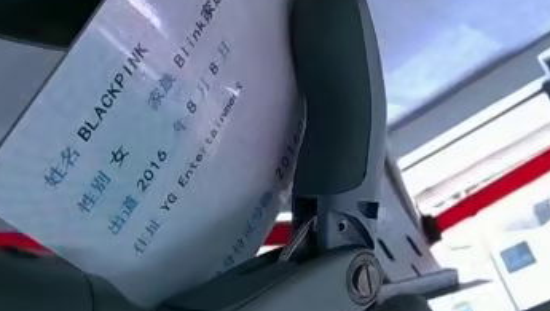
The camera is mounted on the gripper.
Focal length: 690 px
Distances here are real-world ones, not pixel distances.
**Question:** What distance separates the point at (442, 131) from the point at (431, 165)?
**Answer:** 0.34m

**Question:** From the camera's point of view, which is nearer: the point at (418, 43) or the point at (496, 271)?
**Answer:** the point at (418, 43)

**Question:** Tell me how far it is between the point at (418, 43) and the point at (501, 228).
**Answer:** 1.40m

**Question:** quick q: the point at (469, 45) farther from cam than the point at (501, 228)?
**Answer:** no

